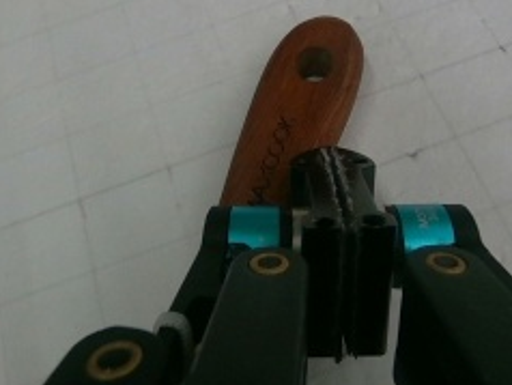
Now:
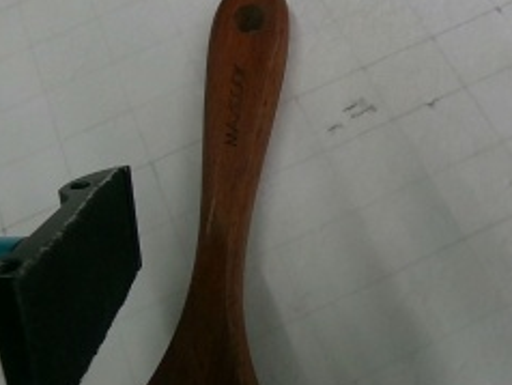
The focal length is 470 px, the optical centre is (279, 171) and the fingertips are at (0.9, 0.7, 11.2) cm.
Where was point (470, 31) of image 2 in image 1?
[466, 71]
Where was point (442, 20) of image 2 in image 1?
[434, 57]
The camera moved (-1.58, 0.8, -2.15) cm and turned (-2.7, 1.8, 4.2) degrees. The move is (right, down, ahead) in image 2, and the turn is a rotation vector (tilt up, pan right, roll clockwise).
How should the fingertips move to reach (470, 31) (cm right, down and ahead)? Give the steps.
Same point in image 1: (466, 71)
Lens distortion: small
With the camera's turn undone = (466, 71) rotated by (2.7, -1.8, -4.2) degrees = (443, 36)
Shift in x = 443 - 470 = -27 px
Pixels from centre = 443 - 279 = 164 px
Depth = (focal length · move right - pixels from centre · move ahead) / shift = (470 · (-1.58) - 164 · (-2.15)) / (-27) = (-742.6 - (-352.6)) / (-27) = -390 / (-27) = 14.4 cm
Right of the camera = (x - centre x) · depth / focal length = (470 - 279) · 14.4 / 470 = 5.9 cm
Down from the camera = (y - centre y) · depth / focal length = (31 - 171) · 14.4 / 470 = -4.3 cm
Offset = (right, down, depth) - fingertips = (5.9, -4.3, 14.4) - (0.9, 0.7, 11.2) = (5.0, -5.0, 3.2) cm
Between the fingers? no
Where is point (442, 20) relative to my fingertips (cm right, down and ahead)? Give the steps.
Same point in image 1: (434, 57)
Lens distortion: small
With the camera's turn undone = (434, 57) rotated by (2.7, -1.8, -4.2) degrees = (410, 24)
Shift in x = 410 - 442 = -32 px
Pixels from centre = 410 - 279 = 131 px
Depth = (focal length · move right - pixels from centre · move ahead) / shift = (470 · (-1.58) - 131 · (-2.15)) / (-32) = (-742.6 - (-281.65)) / (-32) = -460.95 / (-32) = 14.4 cm
Right of the camera = (x - centre x) · depth / focal length = (442 - 279) · 14.4 / 470 = 5.0 cm
Down from the camera = (y - centre y) · depth / focal length = (20 - 171) · 14.4 / 470 = -4.6 cm
Offset = (right, down, depth) - fingertips = (5.0, -4.6, 14.4) - (0.9, 0.7, 11.2) = (4.1, -5.3, 3.2) cm
Between the fingers? no
